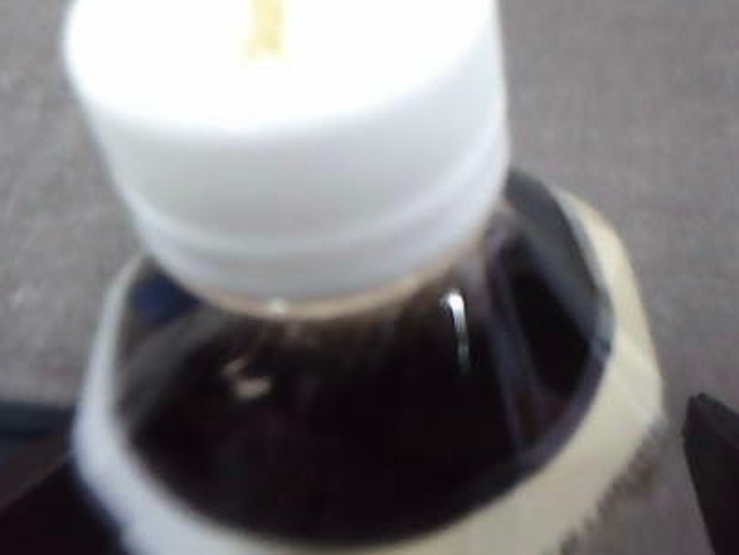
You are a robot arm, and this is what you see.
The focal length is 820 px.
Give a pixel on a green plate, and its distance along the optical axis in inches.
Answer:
This photo doesn't show any green plate.
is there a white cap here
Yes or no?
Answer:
Yes
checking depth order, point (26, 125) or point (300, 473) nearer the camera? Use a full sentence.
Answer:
Of point (26, 125) and point (300, 473), the shallower in depth is point (300, 473).
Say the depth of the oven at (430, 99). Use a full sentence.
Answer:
This image doesn't seem to have an oven in it.
